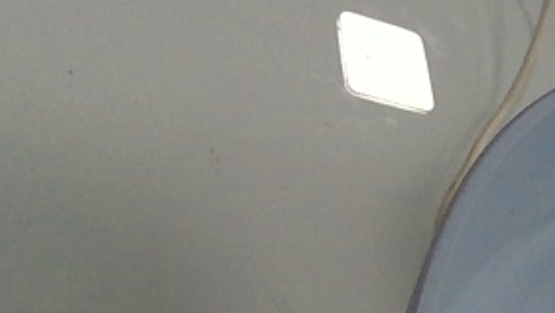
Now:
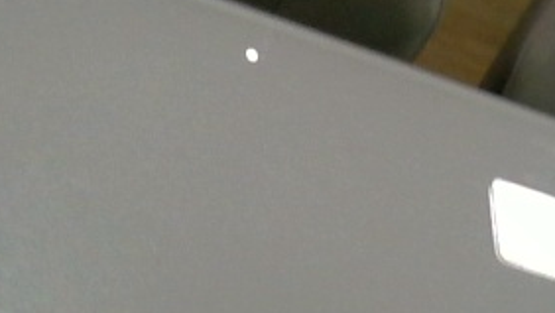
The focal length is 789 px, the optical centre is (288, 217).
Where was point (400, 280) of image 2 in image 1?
[96, 7]
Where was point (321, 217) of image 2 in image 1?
out of view
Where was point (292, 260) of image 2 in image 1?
out of view
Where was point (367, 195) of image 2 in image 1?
out of view
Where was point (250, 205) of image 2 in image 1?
out of view
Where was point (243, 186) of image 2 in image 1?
out of view
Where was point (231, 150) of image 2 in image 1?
out of view
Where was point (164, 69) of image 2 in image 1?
out of view
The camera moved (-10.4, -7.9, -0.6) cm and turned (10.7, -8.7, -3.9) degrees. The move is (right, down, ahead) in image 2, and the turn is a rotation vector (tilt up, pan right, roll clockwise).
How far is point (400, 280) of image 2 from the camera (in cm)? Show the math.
Match in image 1: (96, 7)
Lens distortion: small
Corrected for the turn = (96, 7) rotated by (-10.7, 8.7, 3.9) degrees = (232, 154)
Shift in x = 232 - 400 = -168 px
Pixels from centre = 232 - 288 = -56 px
Depth = (focal length × move right - pixels from centre × move ahead) / shift = (789 × (-10.4) - (-56) × (-0.6)) / (-168) = (-8205.6 - 33.6) / (-168) = -8239.2 / (-168) = 49.0 cm
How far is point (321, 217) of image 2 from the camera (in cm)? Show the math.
Match in image 1: out of view, so can't triangulate
Estimated depth ≈ 50.0 cm
